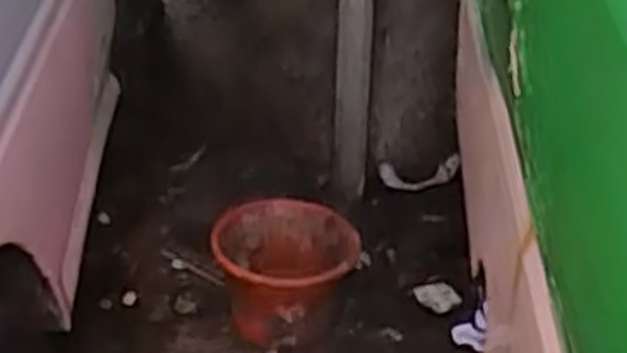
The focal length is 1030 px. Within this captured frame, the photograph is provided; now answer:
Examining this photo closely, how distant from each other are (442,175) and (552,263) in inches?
51.10

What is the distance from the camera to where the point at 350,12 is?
6.545ft

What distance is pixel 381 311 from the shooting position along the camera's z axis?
1.93 metres

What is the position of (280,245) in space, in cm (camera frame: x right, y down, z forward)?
(-6.3, 12.9, 193.5)

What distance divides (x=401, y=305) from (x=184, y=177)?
1.772 feet

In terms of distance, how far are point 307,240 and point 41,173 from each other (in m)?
0.79

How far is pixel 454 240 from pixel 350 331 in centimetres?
30.5

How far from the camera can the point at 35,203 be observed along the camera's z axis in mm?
1244

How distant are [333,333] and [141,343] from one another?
35.9 cm

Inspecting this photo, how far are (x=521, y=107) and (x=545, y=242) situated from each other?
15.4 cm

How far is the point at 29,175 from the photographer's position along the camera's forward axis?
3.987 ft

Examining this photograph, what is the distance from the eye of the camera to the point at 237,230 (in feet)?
6.30

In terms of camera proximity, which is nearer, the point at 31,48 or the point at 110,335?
the point at 31,48

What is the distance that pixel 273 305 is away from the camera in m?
1.80

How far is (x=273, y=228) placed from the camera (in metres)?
1.95

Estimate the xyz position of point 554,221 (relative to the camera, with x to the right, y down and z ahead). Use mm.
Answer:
(213, 40, 929)

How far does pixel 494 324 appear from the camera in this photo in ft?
4.07

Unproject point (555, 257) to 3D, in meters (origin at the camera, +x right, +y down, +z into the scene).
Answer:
(0.212, 0.071, 0.920)

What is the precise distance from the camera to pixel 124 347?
1934mm
